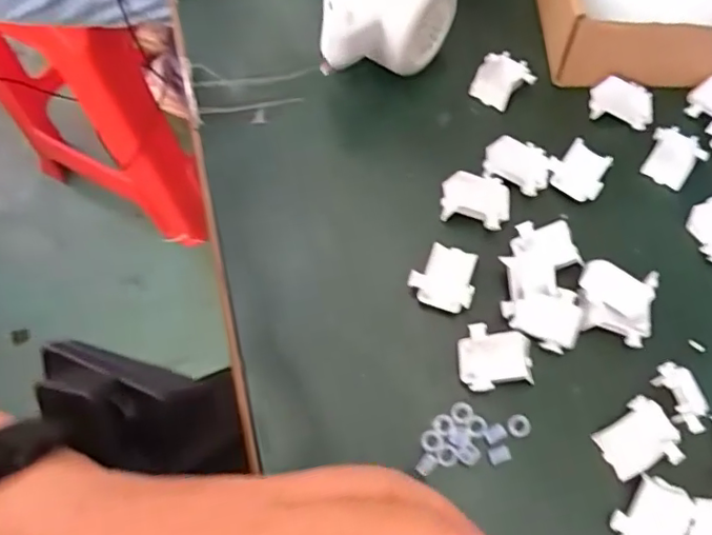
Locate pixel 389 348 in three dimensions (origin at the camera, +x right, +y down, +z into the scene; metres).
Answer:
(0.017, 0.038, 0.284)

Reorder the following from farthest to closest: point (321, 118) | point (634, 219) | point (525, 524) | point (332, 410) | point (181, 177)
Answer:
point (181, 177)
point (321, 118)
point (634, 219)
point (332, 410)
point (525, 524)

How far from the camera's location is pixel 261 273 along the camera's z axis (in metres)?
0.30

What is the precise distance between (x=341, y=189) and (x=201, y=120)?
82mm

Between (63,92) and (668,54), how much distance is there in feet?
3.25

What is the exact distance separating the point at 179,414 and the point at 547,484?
0.512ft

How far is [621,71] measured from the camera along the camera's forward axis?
32.0 cm

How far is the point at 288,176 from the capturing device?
0.32m

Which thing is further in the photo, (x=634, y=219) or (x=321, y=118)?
(x=321, y=118)

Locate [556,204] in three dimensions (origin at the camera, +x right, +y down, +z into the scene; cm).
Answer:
(10.6, -3.3, 30.5)

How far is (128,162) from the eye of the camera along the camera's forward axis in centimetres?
96.0

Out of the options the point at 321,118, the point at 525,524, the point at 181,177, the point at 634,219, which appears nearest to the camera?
the point at 525,524

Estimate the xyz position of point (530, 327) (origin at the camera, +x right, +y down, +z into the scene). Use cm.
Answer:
(8.1, 2.8, 27.0)

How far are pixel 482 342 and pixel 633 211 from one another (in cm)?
11.6

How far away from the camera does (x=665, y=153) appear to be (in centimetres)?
30.5

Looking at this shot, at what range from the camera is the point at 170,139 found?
0.97 m

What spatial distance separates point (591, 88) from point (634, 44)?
3.7 cm

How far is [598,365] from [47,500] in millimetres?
218

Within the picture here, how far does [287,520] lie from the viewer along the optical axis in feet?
0.63

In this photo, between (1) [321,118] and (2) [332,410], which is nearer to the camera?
(2) [332,410]

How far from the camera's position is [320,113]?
13.33 inches

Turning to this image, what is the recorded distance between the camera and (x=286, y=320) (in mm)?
290

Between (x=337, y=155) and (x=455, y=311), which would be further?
(x=337, y=155)
